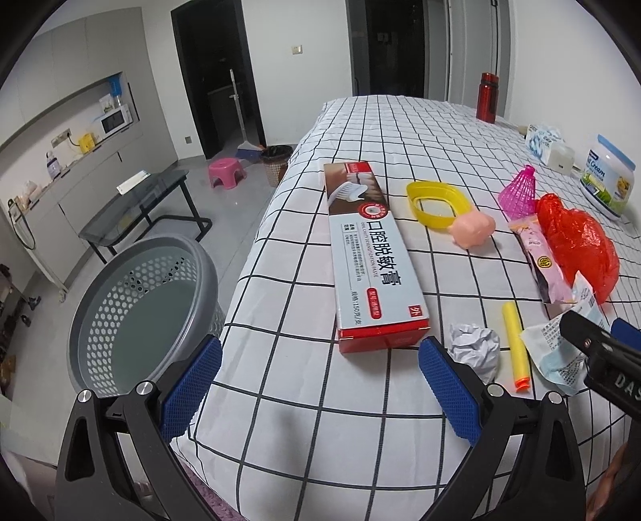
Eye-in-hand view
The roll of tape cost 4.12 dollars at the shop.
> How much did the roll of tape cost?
4.12 dollars
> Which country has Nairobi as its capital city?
Nairobi is the capital of Kenya.
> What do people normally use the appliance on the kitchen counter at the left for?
The microwave is used for heating up food.
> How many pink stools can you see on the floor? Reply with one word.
One
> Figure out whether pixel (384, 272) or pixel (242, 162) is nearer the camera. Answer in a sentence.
The closer one is pixel (384, 272).
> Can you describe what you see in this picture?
A surface covered with a white grid-patterned cloth holds a long box, a roll of yellow tape, a red plastic bag and other small items, with a grey laundry basket and a kitchen counter in the room behind.
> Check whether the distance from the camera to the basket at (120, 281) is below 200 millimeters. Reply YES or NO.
NO
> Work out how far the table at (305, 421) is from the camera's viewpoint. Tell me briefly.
Somewhere near 125 millimeters.
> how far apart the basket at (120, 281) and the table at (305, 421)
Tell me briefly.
About 375 millimeters.
